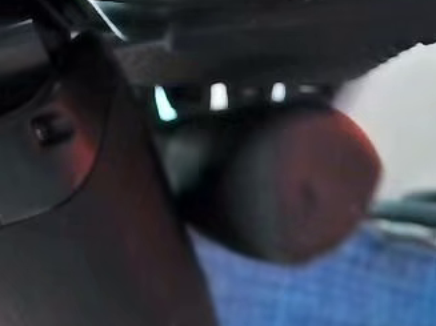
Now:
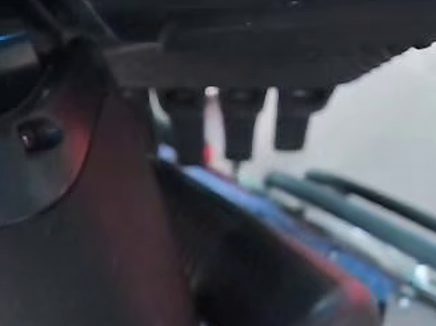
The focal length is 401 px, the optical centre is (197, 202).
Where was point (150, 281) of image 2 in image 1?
moved
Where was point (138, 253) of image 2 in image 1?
moved
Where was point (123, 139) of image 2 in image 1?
on the gripper
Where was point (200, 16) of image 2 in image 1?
on the gripper
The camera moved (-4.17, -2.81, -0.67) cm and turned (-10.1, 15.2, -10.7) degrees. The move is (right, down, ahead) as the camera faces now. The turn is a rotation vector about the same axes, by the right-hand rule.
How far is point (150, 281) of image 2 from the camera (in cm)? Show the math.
Same point in image 1: it moved, so can't triangulate
Depth ≈ 7.0 cm
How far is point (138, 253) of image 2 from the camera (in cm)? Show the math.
Same point in image 1: it moved, so can't triangulate
Depth ≈ 6.7 cm
